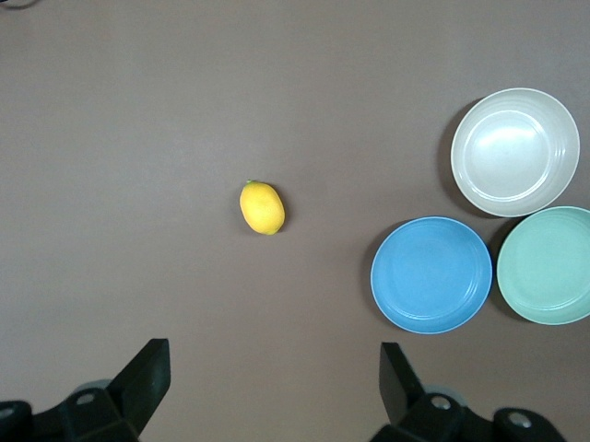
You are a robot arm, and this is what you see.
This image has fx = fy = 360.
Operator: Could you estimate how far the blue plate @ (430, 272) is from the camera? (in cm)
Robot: 60.1 cm
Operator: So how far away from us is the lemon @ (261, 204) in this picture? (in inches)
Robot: 21.3 in
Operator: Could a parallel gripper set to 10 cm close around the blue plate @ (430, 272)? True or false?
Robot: false
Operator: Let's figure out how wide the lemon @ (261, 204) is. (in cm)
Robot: 6.5 cm
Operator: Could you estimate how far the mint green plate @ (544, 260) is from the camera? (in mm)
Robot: 587 mm
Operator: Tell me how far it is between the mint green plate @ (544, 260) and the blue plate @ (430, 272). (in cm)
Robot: 18.6 cm
